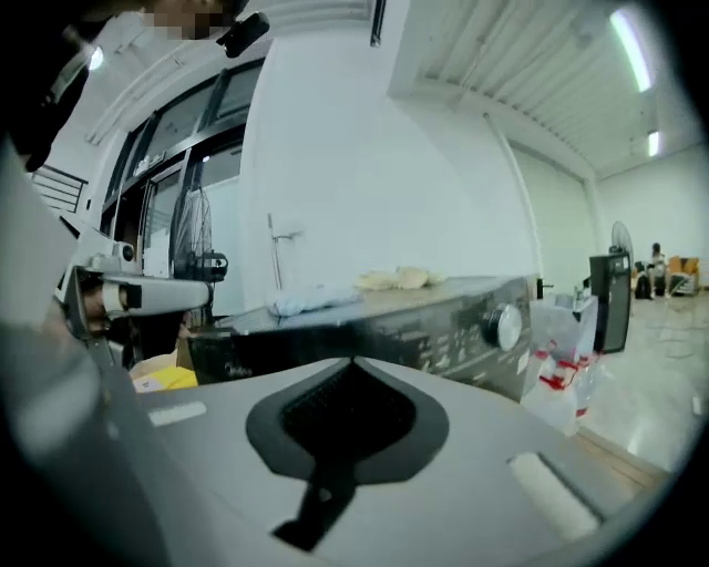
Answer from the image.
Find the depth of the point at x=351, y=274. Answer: 87.6 centimeters.
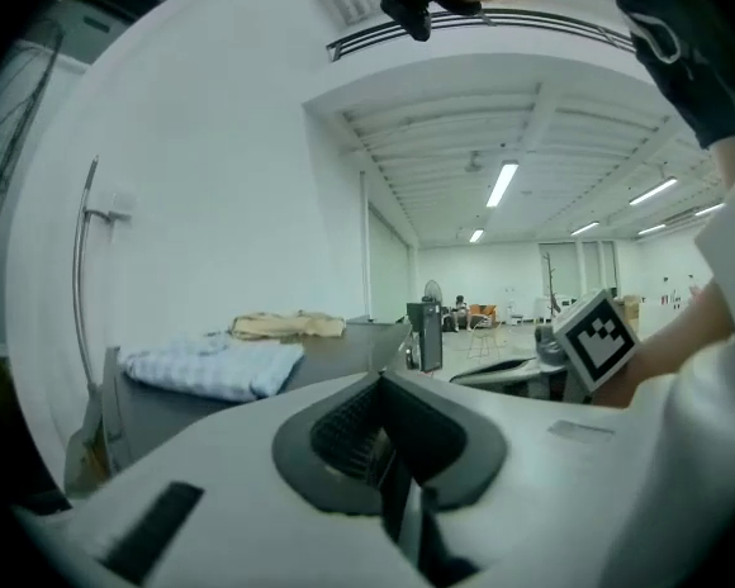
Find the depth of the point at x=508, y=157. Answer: 164.4 centimeters.
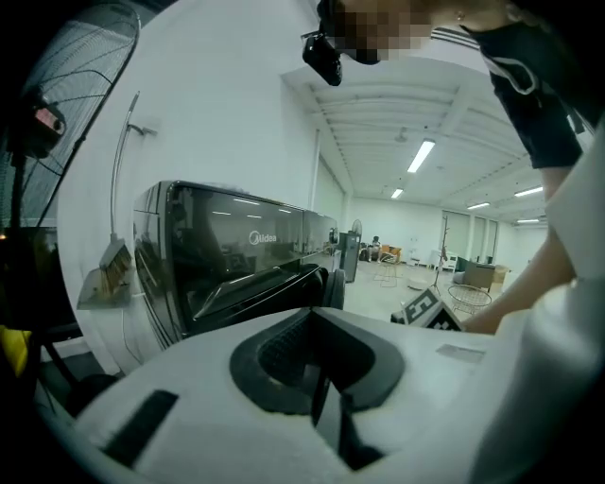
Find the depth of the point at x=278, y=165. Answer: 125.6 centimeters.
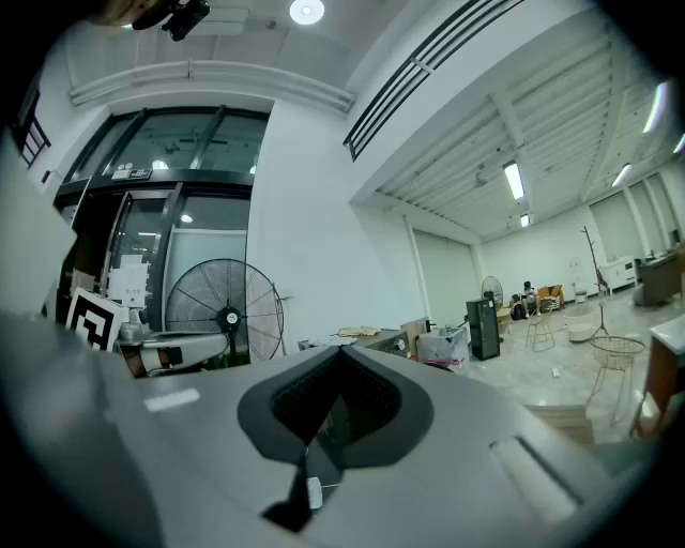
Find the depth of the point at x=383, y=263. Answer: 192.7 centimeters.
